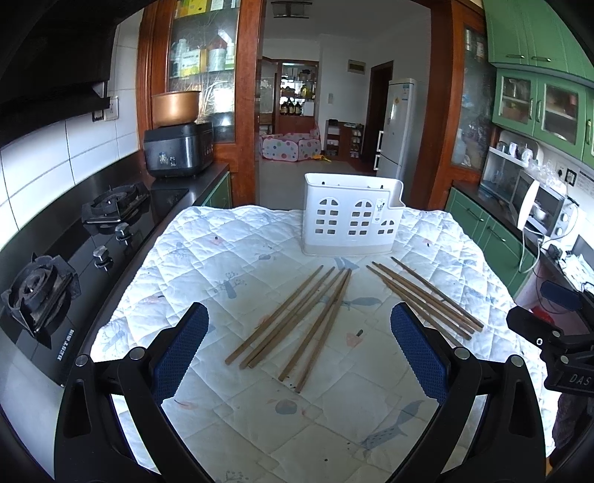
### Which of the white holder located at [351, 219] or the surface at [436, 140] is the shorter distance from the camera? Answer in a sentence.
Weighing the white holder located at [351, 219] against the surface at [436, 140] for camera distance, the nearer is the white holder located at [351, 219].

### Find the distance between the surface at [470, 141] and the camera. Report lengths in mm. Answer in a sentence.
The surface at [470, 141] lies at roughly 1126 millimetres from the camera.

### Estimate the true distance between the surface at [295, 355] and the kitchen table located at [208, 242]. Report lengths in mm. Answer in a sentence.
Measured in 3D, the distance from the surface at [295, 355] to the kitchen table located at [208, 242] is 301 millimetres.

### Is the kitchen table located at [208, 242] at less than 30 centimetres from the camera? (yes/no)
No.

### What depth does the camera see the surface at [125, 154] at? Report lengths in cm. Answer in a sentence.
The range from the camera to the surface at [125, 154] is 84.9 centimetres.

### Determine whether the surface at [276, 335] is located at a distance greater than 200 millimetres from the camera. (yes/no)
Yes.

